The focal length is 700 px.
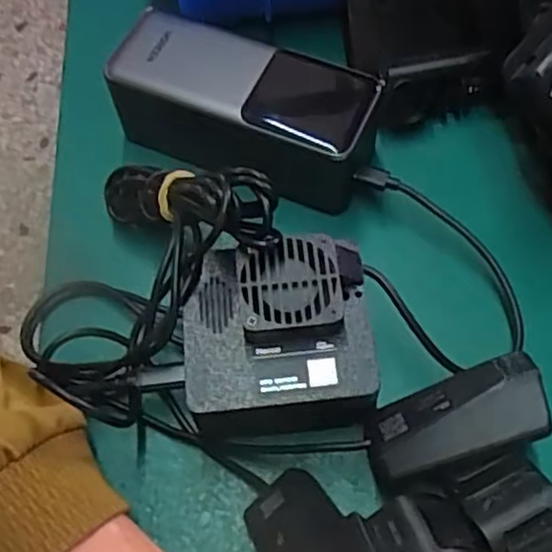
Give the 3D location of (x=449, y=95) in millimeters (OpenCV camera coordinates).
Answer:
(94, -98, 377)

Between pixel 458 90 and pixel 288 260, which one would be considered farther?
pixel 458 90

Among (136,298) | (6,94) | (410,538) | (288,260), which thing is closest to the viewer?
(410,538)

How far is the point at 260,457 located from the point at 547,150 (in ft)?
0.614

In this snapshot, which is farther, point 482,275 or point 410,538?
point 482,275

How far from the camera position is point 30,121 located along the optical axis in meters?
1.390

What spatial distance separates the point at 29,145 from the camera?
1.361m

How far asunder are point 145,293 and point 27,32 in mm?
1369

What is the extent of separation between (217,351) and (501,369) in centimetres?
11.1

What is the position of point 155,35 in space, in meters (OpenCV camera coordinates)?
(-0.057, -0.115, 0.341)

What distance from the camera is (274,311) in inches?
10.83

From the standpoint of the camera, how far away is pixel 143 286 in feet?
1.105

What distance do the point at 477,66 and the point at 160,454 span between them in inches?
9.86

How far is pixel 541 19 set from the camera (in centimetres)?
28.8

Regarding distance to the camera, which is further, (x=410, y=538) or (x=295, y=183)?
(x=295, y=183)

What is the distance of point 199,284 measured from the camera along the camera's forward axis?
0.293 metres

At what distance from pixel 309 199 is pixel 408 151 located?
6.4 centimetres

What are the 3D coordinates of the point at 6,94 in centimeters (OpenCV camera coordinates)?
(-54.2, -36.6, 144.6)

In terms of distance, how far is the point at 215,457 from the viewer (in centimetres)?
30.1

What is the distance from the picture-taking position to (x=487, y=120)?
0.382 metres

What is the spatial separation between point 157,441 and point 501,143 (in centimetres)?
23.5

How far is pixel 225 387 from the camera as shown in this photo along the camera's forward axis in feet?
0.886

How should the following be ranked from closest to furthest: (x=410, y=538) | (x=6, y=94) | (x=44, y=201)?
(x=410, y=538)
(x=44, y=201)
(x=6, y=94)
